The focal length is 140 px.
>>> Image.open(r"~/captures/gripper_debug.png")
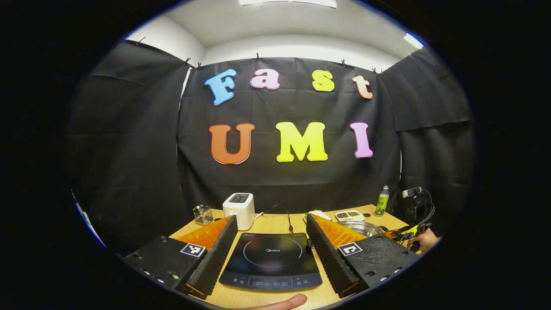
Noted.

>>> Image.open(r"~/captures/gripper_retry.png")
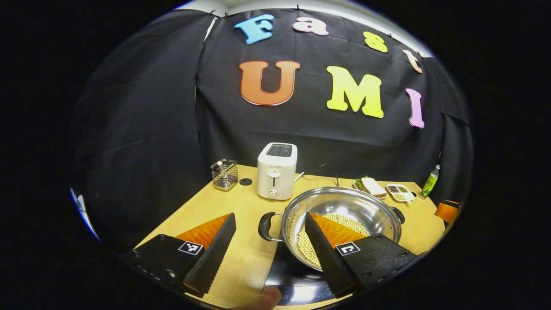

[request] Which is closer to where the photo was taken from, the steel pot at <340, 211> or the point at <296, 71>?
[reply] the steel pot at <340, 211>
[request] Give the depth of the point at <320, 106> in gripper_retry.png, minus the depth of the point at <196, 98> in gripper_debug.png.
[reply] -21.5 centimetres
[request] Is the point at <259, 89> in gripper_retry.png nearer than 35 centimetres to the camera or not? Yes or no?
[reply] no
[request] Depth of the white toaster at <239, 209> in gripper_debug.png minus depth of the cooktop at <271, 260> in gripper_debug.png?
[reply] 24.7 centimetres
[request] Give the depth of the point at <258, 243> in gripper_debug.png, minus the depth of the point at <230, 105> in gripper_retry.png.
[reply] -24.0 centimetres
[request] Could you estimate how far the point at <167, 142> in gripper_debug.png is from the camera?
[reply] 71.1 centimetres
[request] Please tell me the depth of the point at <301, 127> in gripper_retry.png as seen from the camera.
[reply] 66.6 centimetres
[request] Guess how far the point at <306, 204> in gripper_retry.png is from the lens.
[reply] 27.8 centimetres
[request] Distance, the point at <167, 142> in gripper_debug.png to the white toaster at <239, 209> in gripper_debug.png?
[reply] 70.0 centimetres
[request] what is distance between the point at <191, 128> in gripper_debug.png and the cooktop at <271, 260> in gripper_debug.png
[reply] 97.8 centimetres
